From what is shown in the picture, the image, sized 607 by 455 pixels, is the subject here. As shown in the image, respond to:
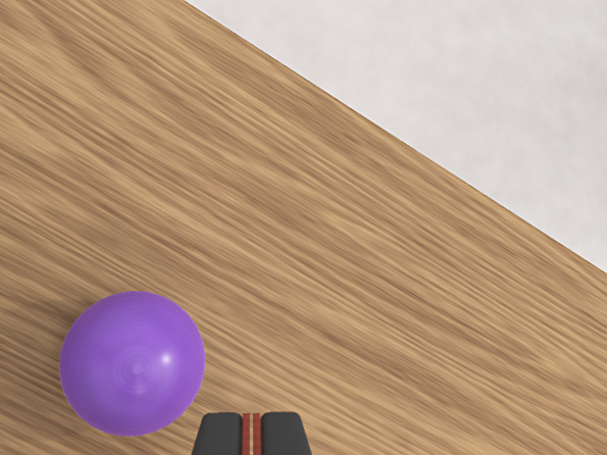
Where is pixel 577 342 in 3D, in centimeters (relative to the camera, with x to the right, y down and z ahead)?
(14.6, 6.1, 34.7)

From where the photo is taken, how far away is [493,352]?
0.331 m

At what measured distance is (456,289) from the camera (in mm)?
328

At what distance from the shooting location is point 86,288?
275 millimetres

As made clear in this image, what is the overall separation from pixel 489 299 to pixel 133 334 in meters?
0.190

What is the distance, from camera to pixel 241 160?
301 millimetres

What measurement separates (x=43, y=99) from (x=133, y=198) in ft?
0.193

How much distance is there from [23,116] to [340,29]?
108.1cm

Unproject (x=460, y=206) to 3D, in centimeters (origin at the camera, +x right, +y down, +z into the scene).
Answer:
(8.1, -1.1, 33.4)

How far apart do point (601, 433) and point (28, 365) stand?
291 mm

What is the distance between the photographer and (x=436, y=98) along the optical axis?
1327mm

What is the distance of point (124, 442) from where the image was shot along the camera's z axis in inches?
10.76

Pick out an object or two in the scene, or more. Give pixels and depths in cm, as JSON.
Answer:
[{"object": "ball", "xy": [132, 363], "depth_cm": 22.4}]

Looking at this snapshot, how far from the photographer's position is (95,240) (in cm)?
27.8

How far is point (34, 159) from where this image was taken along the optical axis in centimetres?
27.4
